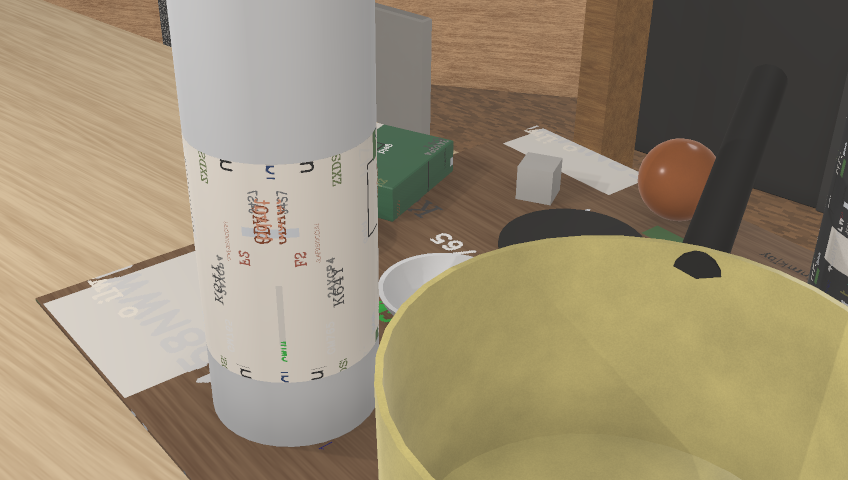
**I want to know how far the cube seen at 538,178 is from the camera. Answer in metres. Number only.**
0.721

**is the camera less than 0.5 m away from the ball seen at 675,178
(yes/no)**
No.

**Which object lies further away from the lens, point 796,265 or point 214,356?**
point 796,265

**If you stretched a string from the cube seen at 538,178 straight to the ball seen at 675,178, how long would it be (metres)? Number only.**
0.097

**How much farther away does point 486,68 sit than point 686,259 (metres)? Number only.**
2.958

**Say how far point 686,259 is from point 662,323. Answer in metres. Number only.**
0.037

